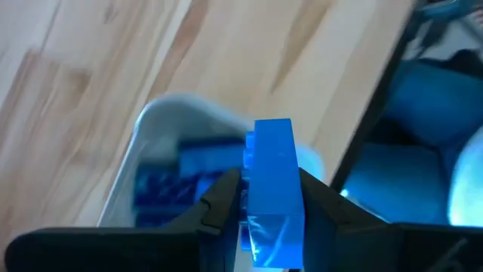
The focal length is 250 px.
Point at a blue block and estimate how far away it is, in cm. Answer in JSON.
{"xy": [275, 211], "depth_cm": 8.1}
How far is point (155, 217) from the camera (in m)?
0.22
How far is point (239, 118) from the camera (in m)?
0.25
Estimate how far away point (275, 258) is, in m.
0.09
